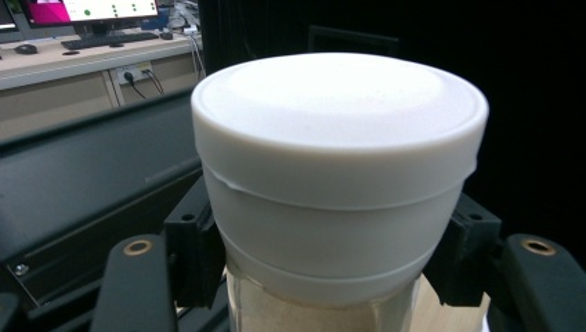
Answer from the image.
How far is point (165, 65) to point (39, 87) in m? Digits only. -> 0.53
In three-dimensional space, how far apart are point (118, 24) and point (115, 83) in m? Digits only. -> 0.64
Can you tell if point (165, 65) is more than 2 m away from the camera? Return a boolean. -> False
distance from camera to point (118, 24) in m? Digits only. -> 1.77
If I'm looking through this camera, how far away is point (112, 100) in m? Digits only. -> 1.41
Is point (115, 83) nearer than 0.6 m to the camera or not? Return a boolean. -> False
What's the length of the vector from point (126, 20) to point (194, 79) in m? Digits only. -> 0.60
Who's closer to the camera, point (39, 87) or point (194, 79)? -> point (39, 87)
